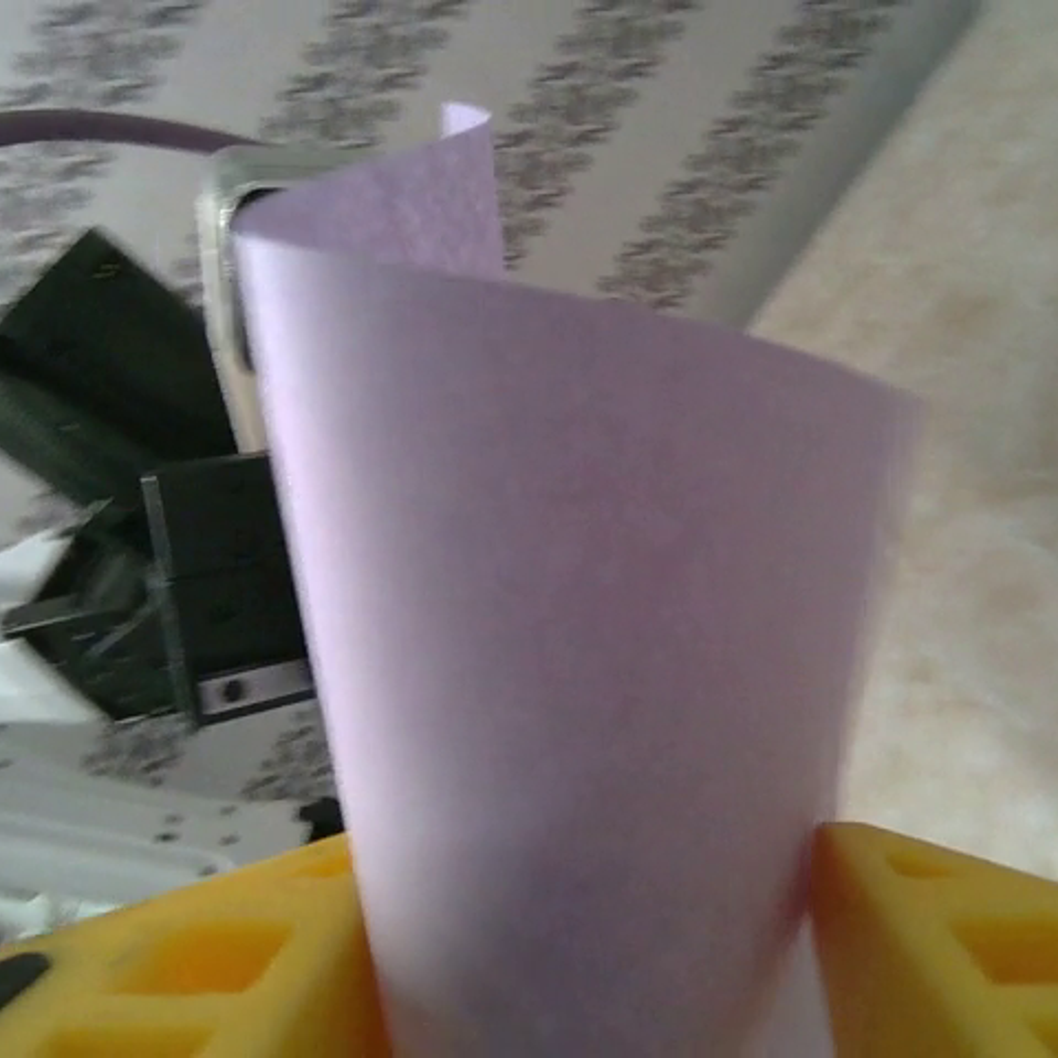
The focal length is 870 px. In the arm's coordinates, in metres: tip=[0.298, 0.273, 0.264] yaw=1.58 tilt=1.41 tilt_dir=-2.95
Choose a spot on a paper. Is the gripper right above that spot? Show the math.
Paper: pixel (574, 662)
Going straight down, the gripper lands: right of the image
Gap right in the image ≈ 0.024 m (as if seen from straight overhead; perspective puts the point's pixel left of the landing spot)
Gap up in the image ≈ -0.003 m
Image right, in the arm's axes = (cos(yaw), sin(yaw)) = (cos(1.58), sin(1.58)) = (-0.009, 1.000)
Image up, in the arm's axes = (-sin(yaw), cos(yaw)) = (-1.000, -0.009)
Move = gap right × image right + gap up × image up = 0.024 × (-0.009, 1.000) + (-0.003) × (-1.000, -0.009) = (0.003, 0.024) m
Target = tip + move = (0.298, 0.273) + (0.003, 0.024) = (0.301, 0.297) m
Length of the move = √(0.003² + 0.024²) = 0.024 m
Lined up (within 0.02 m)? 0.024 ≥ 0.02, so no
